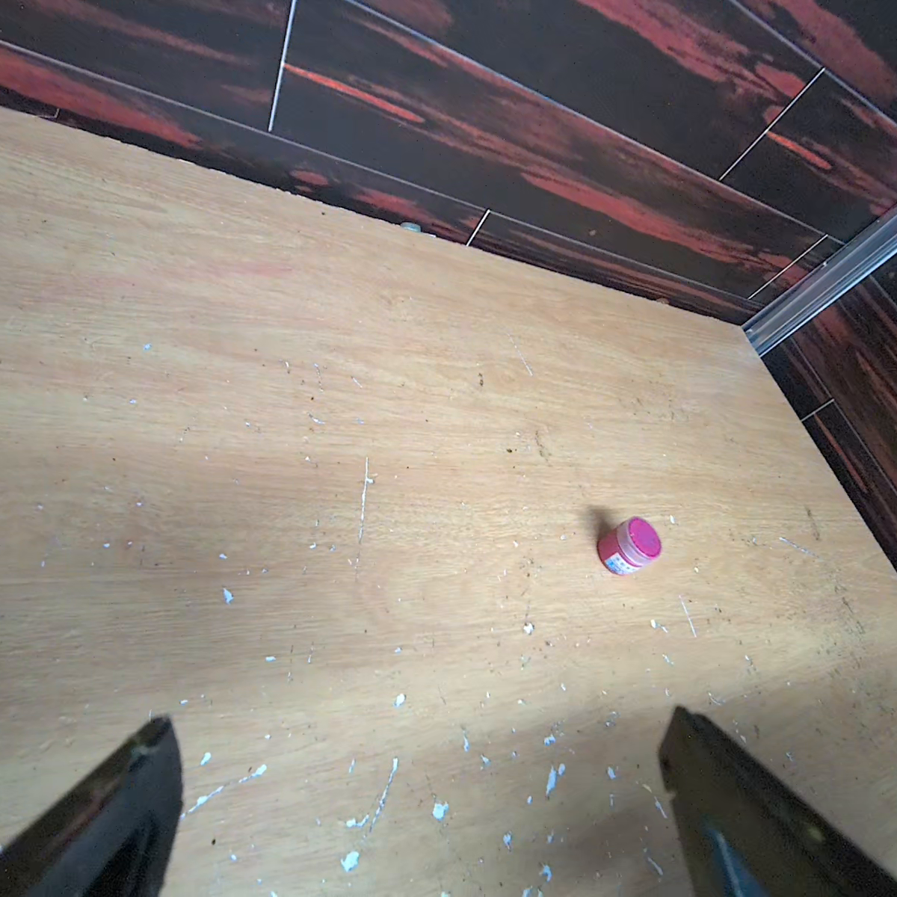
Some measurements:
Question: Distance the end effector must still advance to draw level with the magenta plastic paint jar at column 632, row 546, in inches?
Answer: 9.2 inches in the pointing direction.

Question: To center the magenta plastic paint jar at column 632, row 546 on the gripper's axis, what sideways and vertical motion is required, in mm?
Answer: Shift 155 millimetres right and 132 millimetres down.

